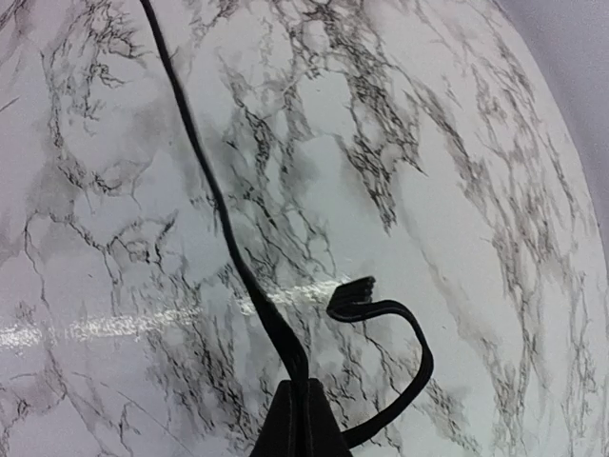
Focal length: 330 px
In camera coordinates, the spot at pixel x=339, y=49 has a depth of 23.7 cm.
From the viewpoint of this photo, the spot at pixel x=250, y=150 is 19.9 cm away.
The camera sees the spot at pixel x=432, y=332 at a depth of 20.1 cm.
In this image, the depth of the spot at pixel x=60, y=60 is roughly 18.1 cm.
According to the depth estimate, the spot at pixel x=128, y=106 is 18.7 cm from the camera.
